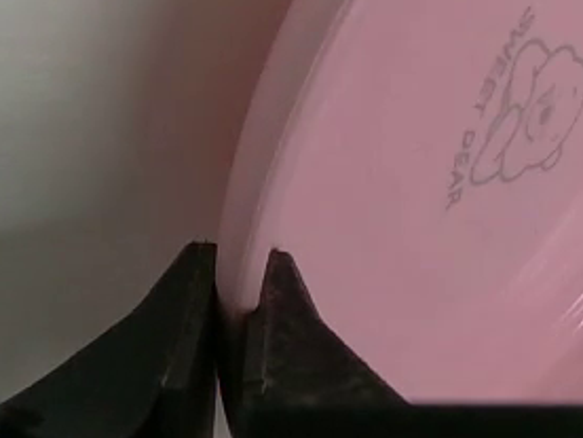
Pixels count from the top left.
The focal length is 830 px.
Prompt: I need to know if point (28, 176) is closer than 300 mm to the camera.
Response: Yep.

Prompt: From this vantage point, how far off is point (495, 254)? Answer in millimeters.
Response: Approximately 206 mm.

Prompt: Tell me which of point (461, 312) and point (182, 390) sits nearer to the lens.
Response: Point (182, 390).

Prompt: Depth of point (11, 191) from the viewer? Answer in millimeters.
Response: Approximately 143 mm.

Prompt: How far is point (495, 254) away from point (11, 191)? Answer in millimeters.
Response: Approximately 118 mm.

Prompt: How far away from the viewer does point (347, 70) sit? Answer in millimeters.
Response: Approximately 142 mm.

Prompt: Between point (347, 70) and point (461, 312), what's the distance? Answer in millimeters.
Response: Approximately 90 mm.

